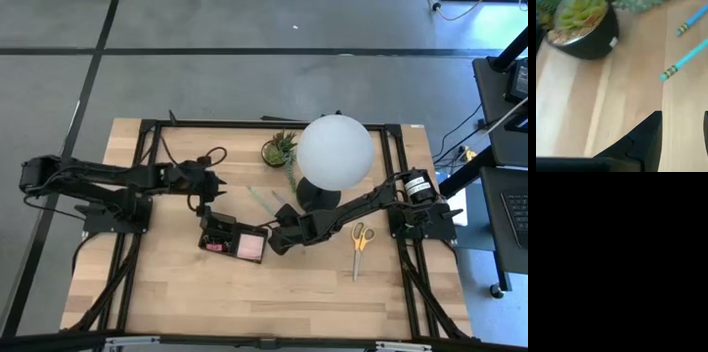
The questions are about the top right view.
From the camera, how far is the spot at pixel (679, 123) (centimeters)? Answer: Maybe 20.7 cm.
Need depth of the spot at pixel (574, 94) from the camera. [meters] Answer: Around 0.302 m.
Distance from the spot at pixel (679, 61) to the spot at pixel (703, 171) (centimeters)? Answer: About 13.0 cm apart.
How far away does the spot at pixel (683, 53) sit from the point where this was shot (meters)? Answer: 0.243 m.
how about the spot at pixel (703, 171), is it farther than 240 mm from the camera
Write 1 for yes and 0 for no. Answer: 0
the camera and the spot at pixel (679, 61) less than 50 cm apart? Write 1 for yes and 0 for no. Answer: 1
